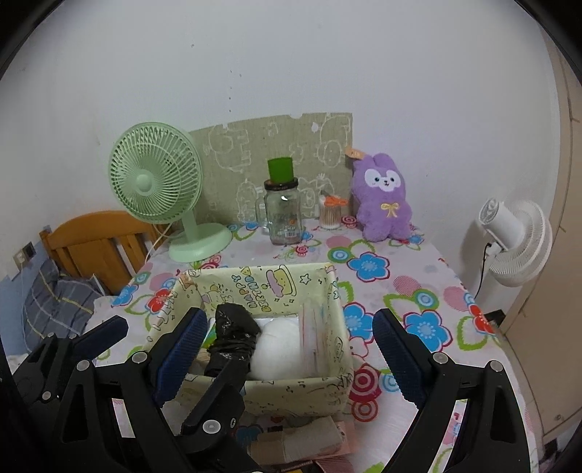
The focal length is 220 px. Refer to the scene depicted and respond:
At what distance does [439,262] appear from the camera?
38.2 centimetres

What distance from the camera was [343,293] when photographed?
0.35 meters

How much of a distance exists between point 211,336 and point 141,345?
14.3 centimetres

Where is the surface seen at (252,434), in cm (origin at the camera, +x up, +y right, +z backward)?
(-19.6, -3.8, -17.5)

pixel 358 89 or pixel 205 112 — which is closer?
pixel 358 89

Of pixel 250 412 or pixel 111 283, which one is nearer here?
pixel 250 412

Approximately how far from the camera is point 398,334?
0.09 meters

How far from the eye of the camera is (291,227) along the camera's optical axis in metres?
0.47

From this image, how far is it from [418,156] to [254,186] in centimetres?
46.1

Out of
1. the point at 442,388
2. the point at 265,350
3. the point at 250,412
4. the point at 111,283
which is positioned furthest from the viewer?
the point at 111,283

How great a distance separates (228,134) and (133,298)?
1.467 ft

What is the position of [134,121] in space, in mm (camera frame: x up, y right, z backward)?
(373, -454, -458)

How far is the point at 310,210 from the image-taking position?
0.60 meters

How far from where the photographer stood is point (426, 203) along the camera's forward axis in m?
0.57

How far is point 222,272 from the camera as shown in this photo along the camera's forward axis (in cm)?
26.9

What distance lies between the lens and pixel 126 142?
0.978ft

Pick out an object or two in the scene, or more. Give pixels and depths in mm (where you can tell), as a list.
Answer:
- cotton-swab tub (331, 213): 517 mm
- green desk fan (160, 182): 341 mm
- green lid (280, 171): 424 mm
- white soft ball (279, 348): 235 mm
- purple plush rabbit (386, 197): 448 mm
- clear bag (312, 334)

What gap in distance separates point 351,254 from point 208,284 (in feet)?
0.93
